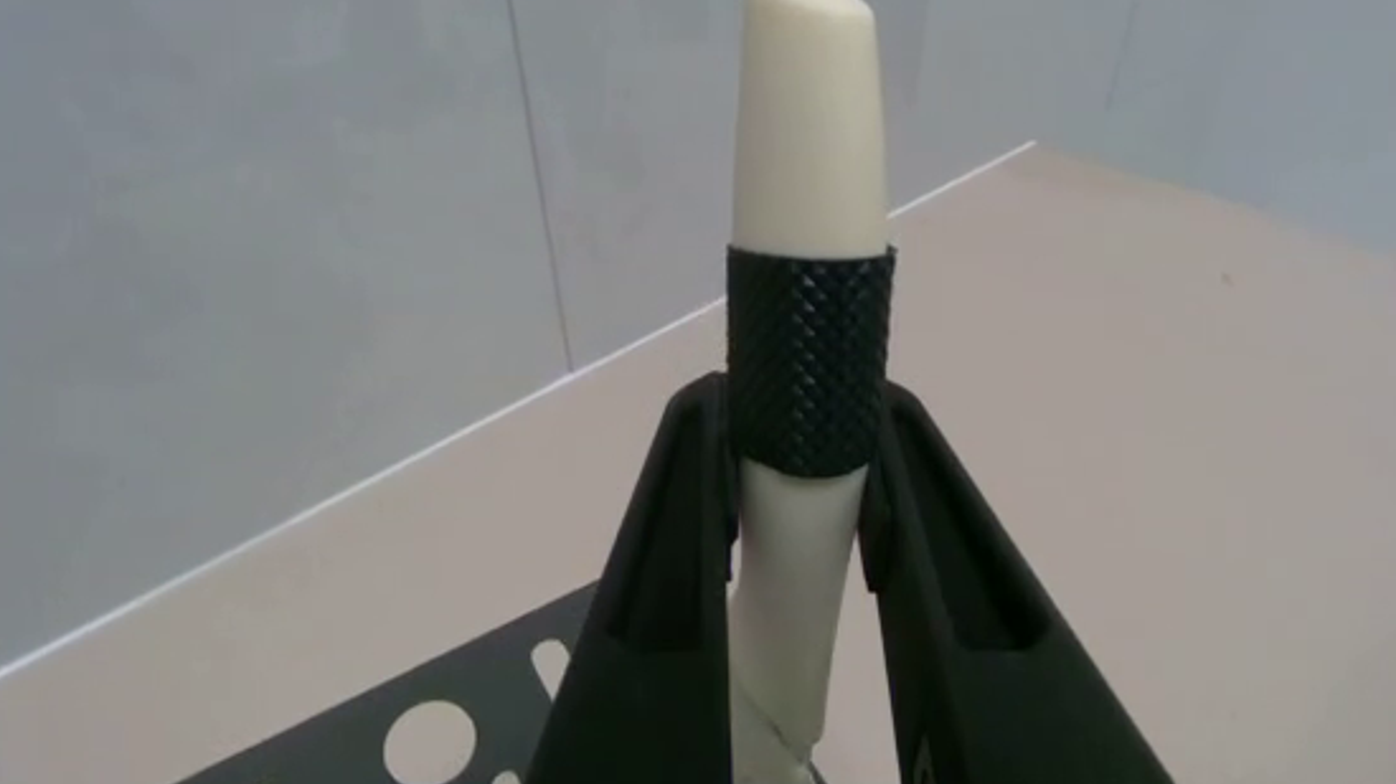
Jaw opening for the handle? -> It measures about 0.020 metres.
